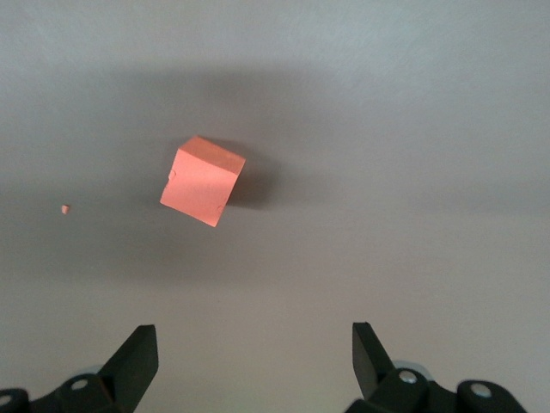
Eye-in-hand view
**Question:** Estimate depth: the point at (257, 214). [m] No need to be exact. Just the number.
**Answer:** 0.39

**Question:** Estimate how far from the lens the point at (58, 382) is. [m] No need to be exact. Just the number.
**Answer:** 0.54

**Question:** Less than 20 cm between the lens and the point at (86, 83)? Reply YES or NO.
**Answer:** NO

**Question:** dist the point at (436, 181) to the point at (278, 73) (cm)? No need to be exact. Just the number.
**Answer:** 20

